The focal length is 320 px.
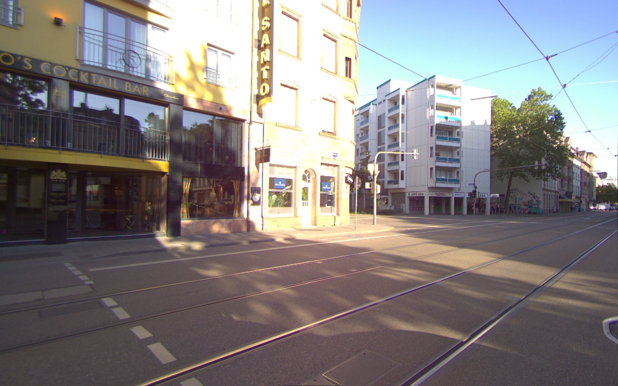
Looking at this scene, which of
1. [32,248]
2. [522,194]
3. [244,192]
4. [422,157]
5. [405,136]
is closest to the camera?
[32,248]

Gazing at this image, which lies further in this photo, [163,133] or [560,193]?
[560,193]

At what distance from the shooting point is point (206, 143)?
13.6 metres

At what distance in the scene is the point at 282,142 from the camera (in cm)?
1596

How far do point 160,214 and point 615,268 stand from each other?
13.7 m

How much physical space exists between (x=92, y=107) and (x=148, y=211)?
390 centimetres

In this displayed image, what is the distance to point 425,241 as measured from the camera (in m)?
11.9

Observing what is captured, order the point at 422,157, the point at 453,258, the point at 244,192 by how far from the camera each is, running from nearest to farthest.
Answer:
the point at 453,258 → the point at 244,192 → the point at 422,157

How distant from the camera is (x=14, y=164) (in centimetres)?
1075

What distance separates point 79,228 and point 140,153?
3.80 m

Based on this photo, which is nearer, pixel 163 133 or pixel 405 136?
pixel 163 133

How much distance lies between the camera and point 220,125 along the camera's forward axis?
548 inches

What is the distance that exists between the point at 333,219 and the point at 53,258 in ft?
43.3

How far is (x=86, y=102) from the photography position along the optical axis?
10.6 m

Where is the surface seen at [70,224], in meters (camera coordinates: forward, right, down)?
(11.70, -8.88, 1.03)

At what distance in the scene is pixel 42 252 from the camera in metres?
8.27

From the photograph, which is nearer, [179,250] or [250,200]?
[179,250]

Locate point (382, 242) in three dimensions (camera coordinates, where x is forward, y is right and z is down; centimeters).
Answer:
(1127, 252, 162)

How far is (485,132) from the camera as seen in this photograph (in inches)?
1898

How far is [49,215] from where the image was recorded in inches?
377

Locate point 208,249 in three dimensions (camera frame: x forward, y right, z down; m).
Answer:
(9.49, -3.08, 1.57)

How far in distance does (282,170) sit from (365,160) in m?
34.9

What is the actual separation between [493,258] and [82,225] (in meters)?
14.1
